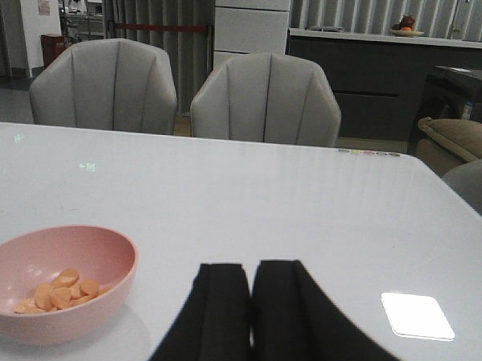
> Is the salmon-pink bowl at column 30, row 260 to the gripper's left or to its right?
left
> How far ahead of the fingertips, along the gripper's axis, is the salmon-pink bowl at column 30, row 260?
225 mm
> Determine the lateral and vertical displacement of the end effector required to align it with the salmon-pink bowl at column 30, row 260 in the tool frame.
left 202 mm, down 128 mm
